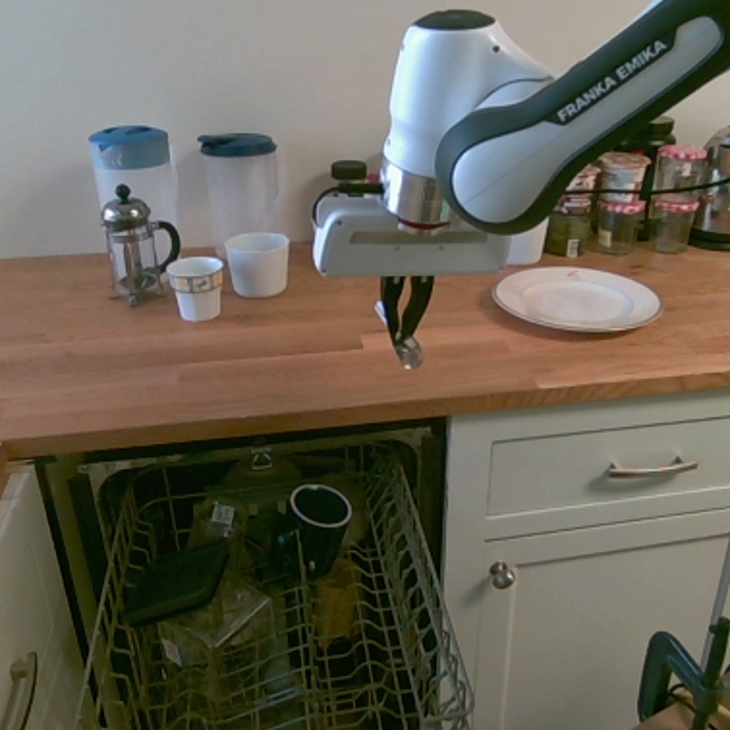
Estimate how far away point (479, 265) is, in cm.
80.6
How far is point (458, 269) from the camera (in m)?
0.804
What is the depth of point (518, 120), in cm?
56.3
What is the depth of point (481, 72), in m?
0.651
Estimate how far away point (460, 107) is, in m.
0.663
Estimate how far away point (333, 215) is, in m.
0.738
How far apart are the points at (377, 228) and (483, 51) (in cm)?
19.4
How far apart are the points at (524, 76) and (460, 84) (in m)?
0.053
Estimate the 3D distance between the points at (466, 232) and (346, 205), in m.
0.126
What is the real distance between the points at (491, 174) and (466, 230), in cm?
20.1
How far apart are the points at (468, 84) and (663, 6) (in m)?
0.183
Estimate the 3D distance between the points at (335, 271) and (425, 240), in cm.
9.6
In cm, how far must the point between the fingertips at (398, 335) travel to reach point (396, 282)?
8.2
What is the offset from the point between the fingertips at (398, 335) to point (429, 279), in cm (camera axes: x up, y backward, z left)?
5.9, 5.5, -3.1
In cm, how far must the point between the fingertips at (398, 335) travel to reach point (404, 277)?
8.8
